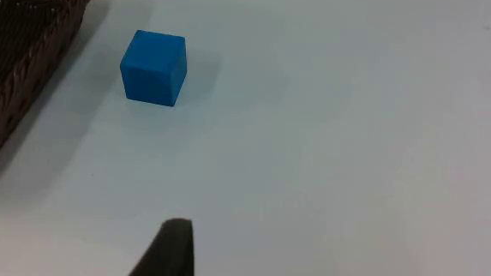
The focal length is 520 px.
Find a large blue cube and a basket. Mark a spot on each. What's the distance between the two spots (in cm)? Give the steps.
Large blue cube: at (154, 68), depth ≈ 47.7 cm
Basket: at (29, 75), depth ≈ 45.1 cm
Offset in the image plane ≈ 10.4 cm
Depth offset = 47.7 - 45.1 = 2.6 cm
Distance = √(offset in the image plane² + depth offset²) = √(10.4² + 2.6²) = 10.7 cm
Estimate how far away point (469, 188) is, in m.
0.444
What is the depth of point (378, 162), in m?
0.463
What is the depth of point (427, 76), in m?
0.531
